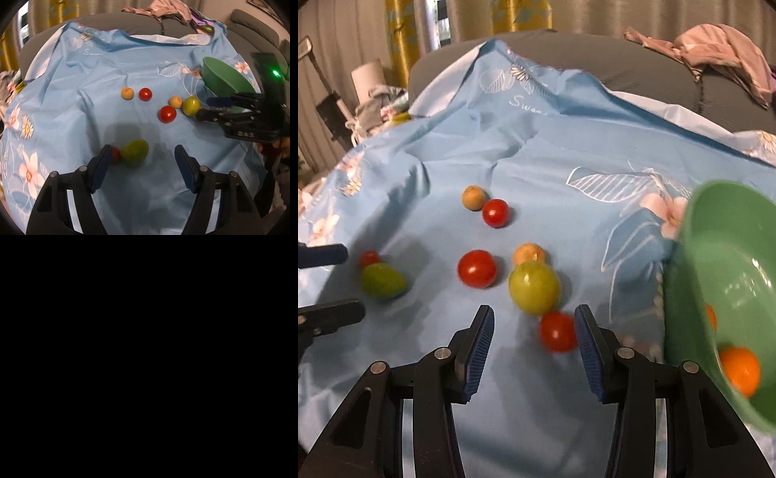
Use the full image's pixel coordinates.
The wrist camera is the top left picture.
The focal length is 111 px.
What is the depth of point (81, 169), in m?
0.067
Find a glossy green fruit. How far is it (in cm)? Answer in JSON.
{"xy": [134, 152], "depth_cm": 13.5}
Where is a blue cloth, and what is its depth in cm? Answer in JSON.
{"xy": [72, 108], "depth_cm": 16.0}
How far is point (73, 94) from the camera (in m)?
0.182
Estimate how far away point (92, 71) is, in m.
0.250
